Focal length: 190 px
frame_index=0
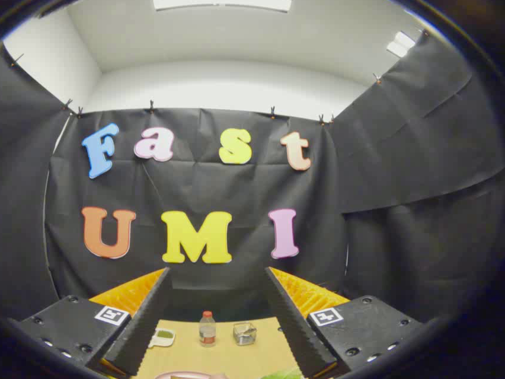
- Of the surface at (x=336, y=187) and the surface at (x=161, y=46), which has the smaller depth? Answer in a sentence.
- When the surface at (x=336, y=187) and the surface at (x=161, y=46) are compared by distance to the camera, the closer is the surface at (x=336, y=187).
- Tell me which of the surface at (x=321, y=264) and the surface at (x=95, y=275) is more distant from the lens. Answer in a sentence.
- Of the surface at (x=321, y=264) and the surface at (x=95, y=275), the camera is farther from the surface at (x=321, y=264).
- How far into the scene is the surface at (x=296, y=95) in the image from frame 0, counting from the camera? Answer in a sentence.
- The photo places the surface at (x=296, y=95) in the image from frame 0 at a depth of 1.821 m.
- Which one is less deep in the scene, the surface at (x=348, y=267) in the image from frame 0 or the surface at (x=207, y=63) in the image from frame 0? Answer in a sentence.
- Comparing the surface at (x=348, y=267) in the image from frame 0 with the surface at (x=207, y=63) in the image from frame 0, the nearer to the camera is the surface at (x=348, y=267) in the image from frame 0.
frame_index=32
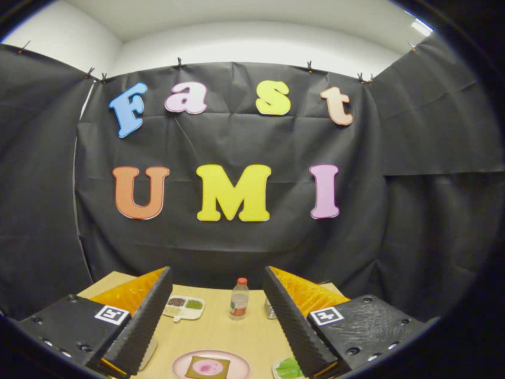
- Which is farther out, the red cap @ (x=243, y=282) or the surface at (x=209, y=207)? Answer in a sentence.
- Between the red cap @ (x=243, y=282) and the surface at (x=209, y=207), the more distant from the lens is the surface at (x=209, y=207).
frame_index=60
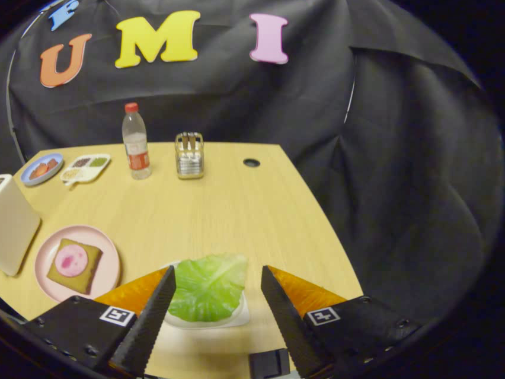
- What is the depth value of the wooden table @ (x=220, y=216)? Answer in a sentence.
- The estimated depth of the wooden table @ (x=220, y=216) from the camera is 0.408 m.
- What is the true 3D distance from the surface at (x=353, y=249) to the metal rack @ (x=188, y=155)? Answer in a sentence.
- Between the surface at (x=353, y=249) and the metal rack @ (x=188, y=155), the distance is 0.787 m.
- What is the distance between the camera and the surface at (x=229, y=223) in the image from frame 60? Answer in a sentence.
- The depth of the surface at (x=229, y=223) in the image from frame 60 is 0.397 m.
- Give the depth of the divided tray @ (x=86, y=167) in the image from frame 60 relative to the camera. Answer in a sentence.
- The divided tray @ (x=86, y=167) in the image from frame 60 sits 0.429 m from the camera.
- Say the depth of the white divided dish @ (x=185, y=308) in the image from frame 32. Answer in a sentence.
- The z-distance from the camera to the white divided dish @ (x=185, y=308) in the image from frame 32 is 0.572 m.
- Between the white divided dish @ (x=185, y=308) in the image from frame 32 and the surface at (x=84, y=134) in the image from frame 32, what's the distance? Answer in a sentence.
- The direct distance between the white divided dish @ (x=185, y=308) in the image from frame 32 and the surface at (x=84, y=134) in the image from frame 32 works out to 1.182 m.
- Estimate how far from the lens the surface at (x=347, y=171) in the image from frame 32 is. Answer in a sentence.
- The distance from the camera to the surface at (x=347, y=171) in the image from frame 32 is 0.928 m.
